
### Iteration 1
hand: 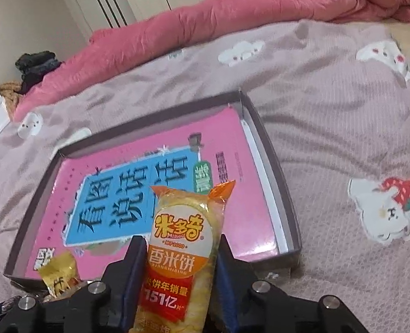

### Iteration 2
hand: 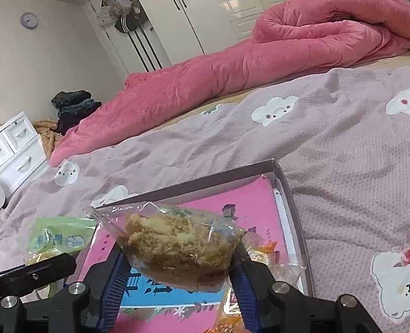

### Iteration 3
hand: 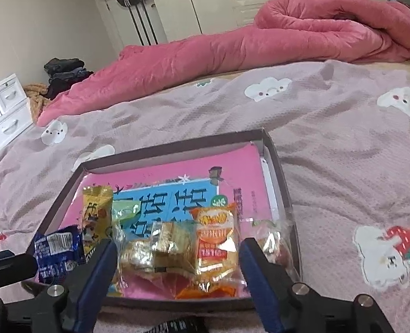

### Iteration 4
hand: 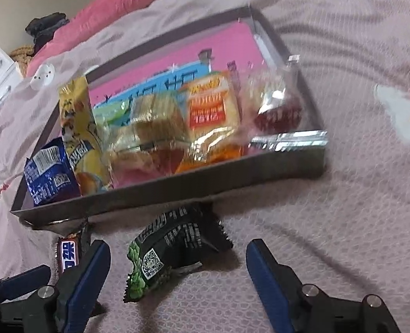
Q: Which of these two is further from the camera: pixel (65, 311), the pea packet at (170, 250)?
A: The pea packet at (170, 250)
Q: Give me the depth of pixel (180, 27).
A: 269 millimeters
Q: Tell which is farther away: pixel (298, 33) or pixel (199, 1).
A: Pixel (199, 1)
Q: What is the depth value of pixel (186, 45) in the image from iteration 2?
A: 2373 millimeters
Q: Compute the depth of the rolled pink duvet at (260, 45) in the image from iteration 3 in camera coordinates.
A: 643 millimeters
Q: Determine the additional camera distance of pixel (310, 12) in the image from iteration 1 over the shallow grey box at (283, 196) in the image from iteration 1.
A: 382 millimeters
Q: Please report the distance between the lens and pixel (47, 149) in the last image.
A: 198 millimeters
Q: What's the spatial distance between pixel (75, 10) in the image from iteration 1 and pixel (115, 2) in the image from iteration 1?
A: 607 millimeters
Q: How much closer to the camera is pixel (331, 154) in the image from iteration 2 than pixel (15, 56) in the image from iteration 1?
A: 1293 millimeters
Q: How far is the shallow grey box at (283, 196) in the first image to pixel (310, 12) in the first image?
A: 677 millimeters
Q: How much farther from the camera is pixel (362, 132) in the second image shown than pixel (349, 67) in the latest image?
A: 125 millimeters
